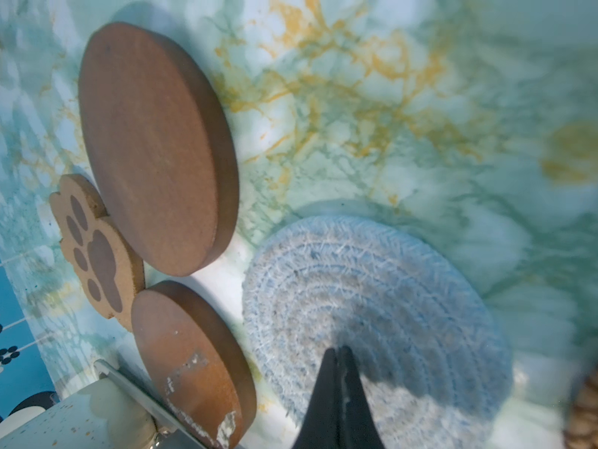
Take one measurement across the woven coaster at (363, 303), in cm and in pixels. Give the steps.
True size ≈ 10.5 cm
Edges: (243, 294), (512, 374)
Size in the image = √((512 − 243)² + (374 − 294)²) = 281 px
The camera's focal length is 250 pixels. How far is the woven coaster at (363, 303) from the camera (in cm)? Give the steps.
Distance = focal length × true size / size in the image = 250 × 10.5 / 281 = 9.3 cm
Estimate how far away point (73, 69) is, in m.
0.149
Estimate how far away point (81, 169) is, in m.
0.179
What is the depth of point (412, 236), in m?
0.078
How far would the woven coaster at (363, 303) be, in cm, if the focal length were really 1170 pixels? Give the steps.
Distance = focal length × true size / size in the image = 1170 × 10.5 / 281 = 43.7 cm
